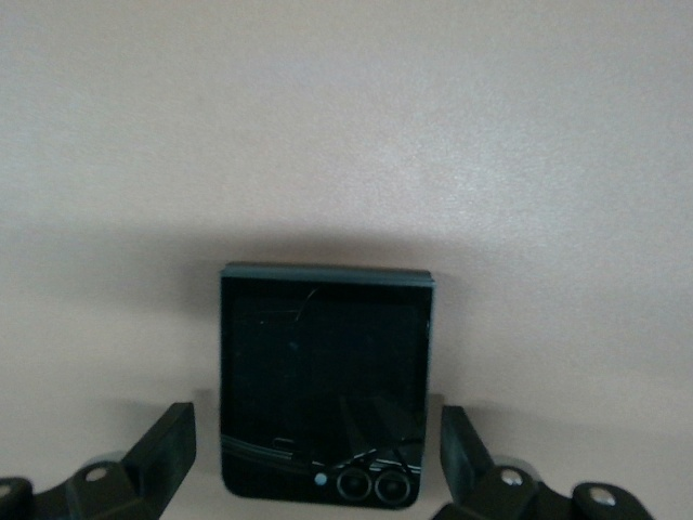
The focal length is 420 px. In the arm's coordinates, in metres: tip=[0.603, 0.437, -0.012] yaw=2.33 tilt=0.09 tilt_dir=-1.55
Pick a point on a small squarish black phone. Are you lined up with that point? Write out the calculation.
Small squarish black phone: pixel (325, 381)
Where the gripper would land: (321, 414)
Offset right in the picture ~ 0.004 m
Offset up in the picture ~ 0.022 m
Picture right, in the arm's axes = (cos(yaw), sin(yaw)) = (cos(2.33), sin(2.33)) = (-0.688, 0.725)
Picture up, in the arm's axes = (-sin(yaw), cos(yaw)) = (-0.725, -0.688)
Move = offset right * picture right + offset up * picture up = 0.004 * (-0.688, 0.725) + 0.022 * (-0.725, -0.688) = (-0.019, -0.012) m
Goal = tip + move = (0.603, 0.437) + (-0.019, -0.012) = (0.584, 0.425) m
Length of the move = sqrt((-0.019)**2 + (-0.012)**2) = 0.022 m
Lined up (within 0.02 m)? 0.022 >= 0.02, so no
